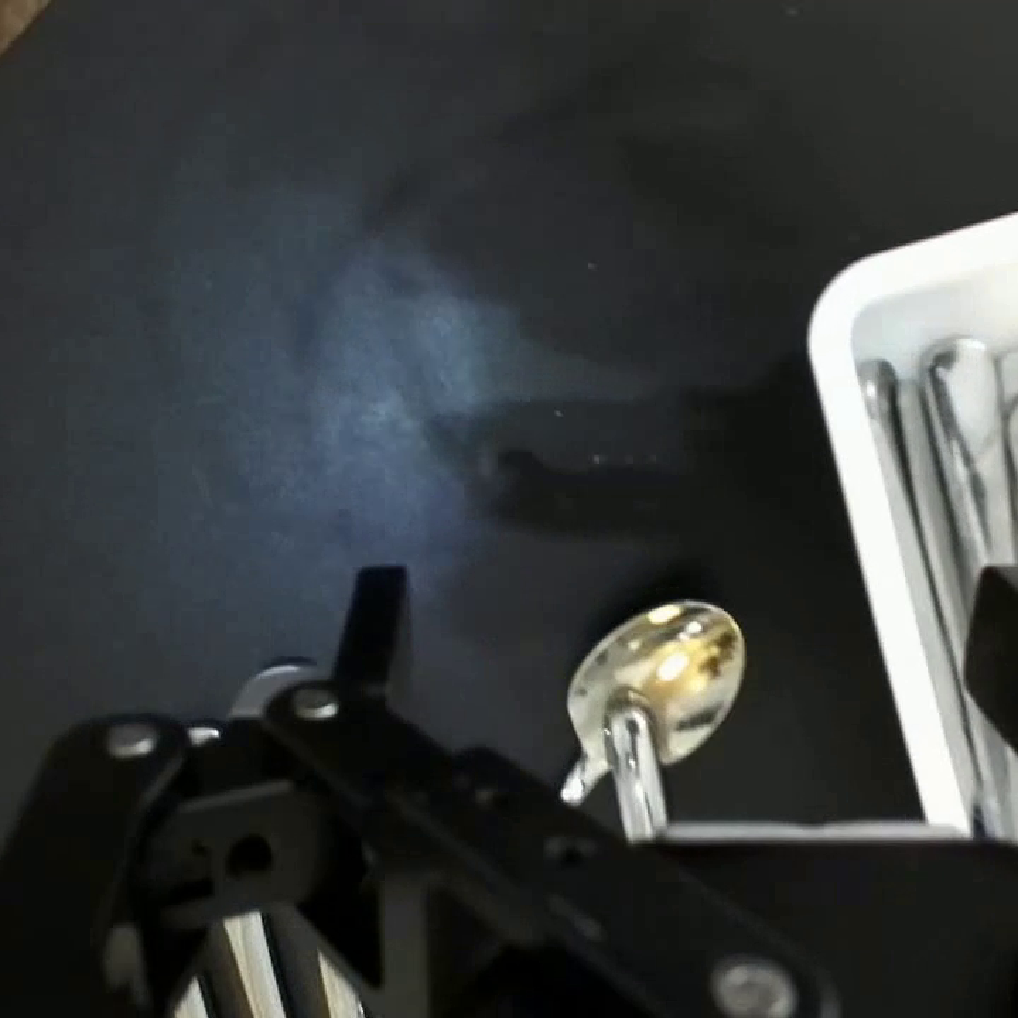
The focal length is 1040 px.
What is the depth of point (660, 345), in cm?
27.3
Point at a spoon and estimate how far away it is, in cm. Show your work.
Pixel: (658, 680)
Edges: (606, 772), (701, 602)
Apparent size = √((701 - 606)² + (772 - 602)²) = 195 px
Real size ≈ 5.4 cm
Depth = focal length · real size / apparent size = 1040 · 5.4 / 195 = 28.8 cm
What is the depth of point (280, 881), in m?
0.116
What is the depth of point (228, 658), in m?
0.293
